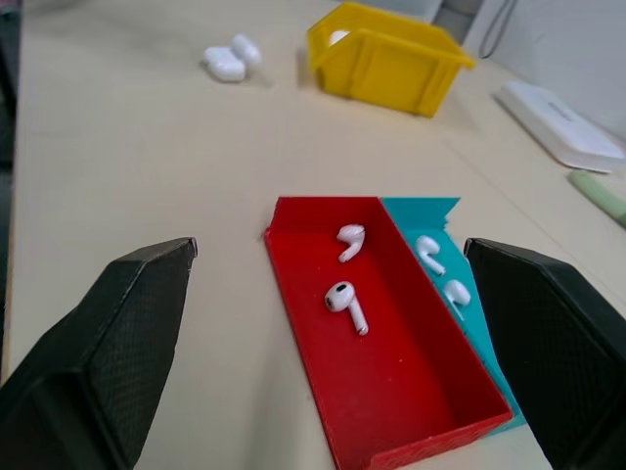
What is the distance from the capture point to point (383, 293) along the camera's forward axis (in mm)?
244

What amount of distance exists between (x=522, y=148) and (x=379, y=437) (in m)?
0.463

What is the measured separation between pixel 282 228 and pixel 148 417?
0.189 metres

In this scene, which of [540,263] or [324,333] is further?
[324,333]

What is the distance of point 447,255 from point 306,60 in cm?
35.4

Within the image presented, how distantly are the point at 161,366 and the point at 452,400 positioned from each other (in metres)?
0.172

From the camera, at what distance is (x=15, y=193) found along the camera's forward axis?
0.229m

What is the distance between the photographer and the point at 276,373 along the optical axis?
0.189m

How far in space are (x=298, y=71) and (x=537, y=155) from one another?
0.330 meters

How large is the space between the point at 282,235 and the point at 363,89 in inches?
10.52

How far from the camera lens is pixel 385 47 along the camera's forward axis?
1.359 feet

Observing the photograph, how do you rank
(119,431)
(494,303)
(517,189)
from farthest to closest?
1. (517,189)
2. (494,303)
3. (119,431)

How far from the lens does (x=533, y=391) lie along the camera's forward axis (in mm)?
71

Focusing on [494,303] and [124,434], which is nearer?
[124,434]

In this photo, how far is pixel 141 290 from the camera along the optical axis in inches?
2.70

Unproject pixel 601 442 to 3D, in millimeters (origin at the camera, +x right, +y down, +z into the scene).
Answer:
(45, 32, 58)

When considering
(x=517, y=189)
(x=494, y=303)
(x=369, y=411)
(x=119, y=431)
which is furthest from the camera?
(x=517, y=189)

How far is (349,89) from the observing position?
0.446 meters

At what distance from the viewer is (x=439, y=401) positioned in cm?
19.9

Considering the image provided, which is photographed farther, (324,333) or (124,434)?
(324,333)

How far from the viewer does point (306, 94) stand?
0.437 m

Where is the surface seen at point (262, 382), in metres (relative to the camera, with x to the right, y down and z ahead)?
(-0.021, 0.071, 0.184)

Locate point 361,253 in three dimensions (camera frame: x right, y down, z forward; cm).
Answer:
(3.7, 1.3, 26.6)
